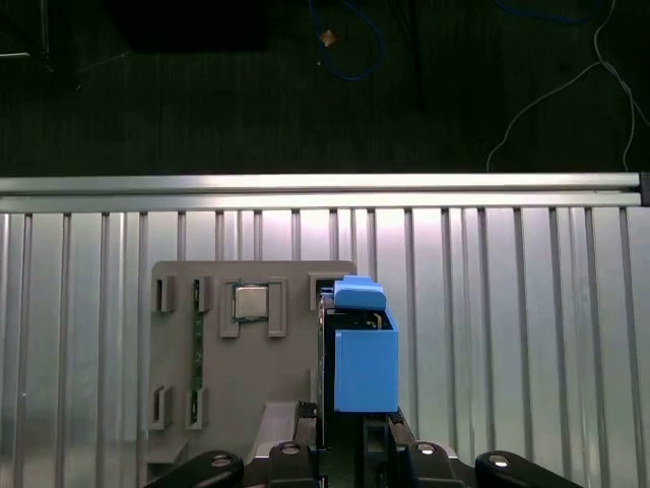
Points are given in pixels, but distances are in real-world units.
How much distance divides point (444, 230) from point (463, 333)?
111 mm

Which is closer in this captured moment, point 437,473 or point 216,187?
point 437,473

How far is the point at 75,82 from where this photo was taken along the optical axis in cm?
126.2

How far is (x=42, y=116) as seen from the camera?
4.113ft

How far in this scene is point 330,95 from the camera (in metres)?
1.279

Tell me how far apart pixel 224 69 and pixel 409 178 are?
41.91 inches

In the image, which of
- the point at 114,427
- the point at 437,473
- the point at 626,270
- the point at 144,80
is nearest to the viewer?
the point at 437,473

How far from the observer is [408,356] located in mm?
416

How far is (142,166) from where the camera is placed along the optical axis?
1.248 metres

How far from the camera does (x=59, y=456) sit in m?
0.396

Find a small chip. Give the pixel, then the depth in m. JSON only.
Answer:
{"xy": [250, 302], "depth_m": 0.398}

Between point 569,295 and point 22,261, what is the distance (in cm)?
57.3

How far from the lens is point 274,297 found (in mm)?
401

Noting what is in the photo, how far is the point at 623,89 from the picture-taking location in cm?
132.1

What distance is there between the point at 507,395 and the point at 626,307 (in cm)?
16.2

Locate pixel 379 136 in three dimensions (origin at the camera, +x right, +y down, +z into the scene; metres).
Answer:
(0.172, -0.354, 1.274)

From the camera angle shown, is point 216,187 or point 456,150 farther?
point 456,150

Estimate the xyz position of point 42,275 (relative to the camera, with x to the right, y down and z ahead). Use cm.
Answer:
(-29.1, 2.7, 40.8)
